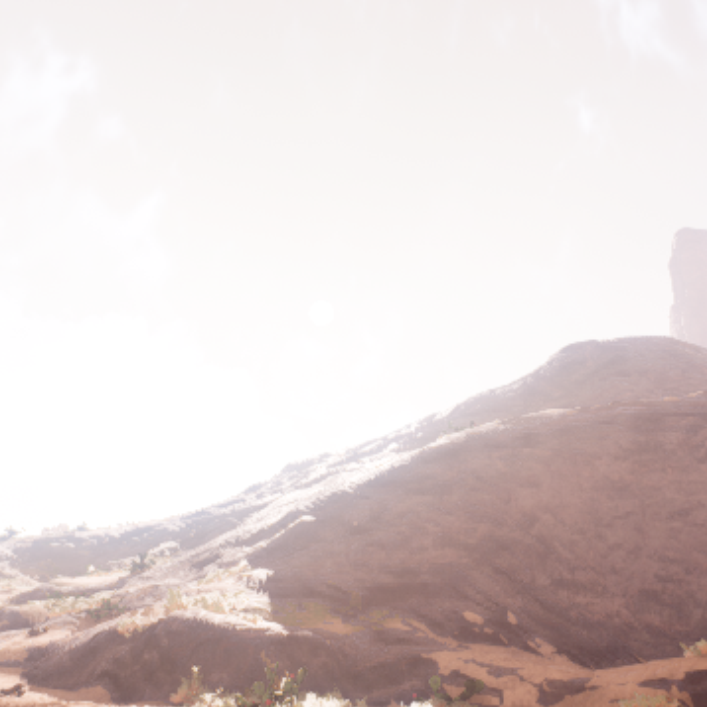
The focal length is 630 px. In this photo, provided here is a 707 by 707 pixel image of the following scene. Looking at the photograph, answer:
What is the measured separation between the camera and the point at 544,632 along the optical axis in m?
11.7

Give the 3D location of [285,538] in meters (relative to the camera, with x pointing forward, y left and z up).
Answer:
(16.52, 1.63, -4.74)

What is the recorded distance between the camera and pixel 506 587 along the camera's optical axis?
12.9 metres

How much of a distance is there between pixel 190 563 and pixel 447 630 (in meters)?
9.40

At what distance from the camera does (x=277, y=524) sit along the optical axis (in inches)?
717

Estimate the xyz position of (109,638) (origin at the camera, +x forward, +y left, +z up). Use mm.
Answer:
(12082, 4291, -5152)

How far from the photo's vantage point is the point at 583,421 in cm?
1831

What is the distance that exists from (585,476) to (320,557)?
6994mm

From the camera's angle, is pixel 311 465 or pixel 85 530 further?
pixel 311 465

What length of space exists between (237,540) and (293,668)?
857cm

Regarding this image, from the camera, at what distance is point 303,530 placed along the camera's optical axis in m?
16.5

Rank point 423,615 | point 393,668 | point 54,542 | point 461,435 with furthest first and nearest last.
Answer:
point 54,542 > point 461,435 > point 423,615 > point 393,668

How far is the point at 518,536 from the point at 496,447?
402cm

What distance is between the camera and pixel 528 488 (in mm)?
16045

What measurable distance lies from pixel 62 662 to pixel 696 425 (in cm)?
1558

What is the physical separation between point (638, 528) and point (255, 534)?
10.2 meters

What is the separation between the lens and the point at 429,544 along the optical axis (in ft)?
47.3

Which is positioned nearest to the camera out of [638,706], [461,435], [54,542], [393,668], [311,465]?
[638,706]

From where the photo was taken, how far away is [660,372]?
3145cm

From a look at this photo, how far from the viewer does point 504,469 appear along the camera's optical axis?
16948 mm

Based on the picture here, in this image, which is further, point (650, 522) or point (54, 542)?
point (54, 542)

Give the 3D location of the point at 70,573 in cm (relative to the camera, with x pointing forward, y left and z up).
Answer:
(2693, 1113, -886)

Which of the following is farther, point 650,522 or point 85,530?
point 85,530
